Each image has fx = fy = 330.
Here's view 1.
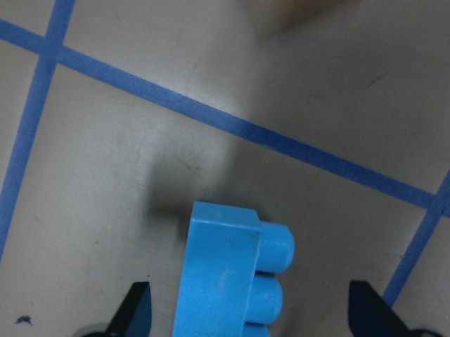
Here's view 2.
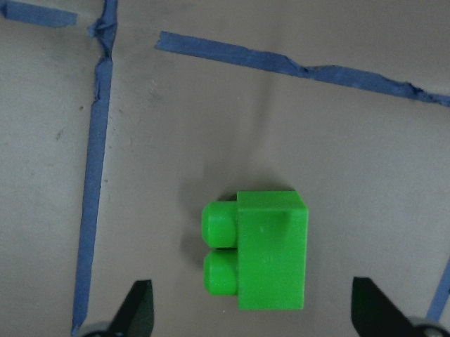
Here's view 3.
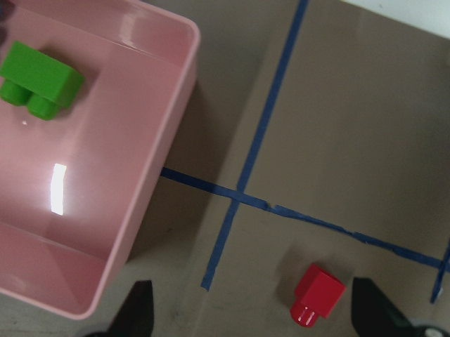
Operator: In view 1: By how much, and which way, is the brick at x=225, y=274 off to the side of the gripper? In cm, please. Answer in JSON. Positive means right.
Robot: {"right_cm": -1.3}
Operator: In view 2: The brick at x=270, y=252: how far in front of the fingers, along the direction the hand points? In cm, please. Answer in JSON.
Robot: {"answer_cm": 1.9}
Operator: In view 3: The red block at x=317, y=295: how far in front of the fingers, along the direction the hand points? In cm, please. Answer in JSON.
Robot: {"answer_cm": 15.0}
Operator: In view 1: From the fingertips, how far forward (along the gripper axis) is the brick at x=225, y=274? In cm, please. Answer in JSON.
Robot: {"answer_cm": 0.9}
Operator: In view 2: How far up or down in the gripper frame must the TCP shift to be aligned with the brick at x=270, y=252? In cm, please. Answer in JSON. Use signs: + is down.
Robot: {"down_cm": -0.9}
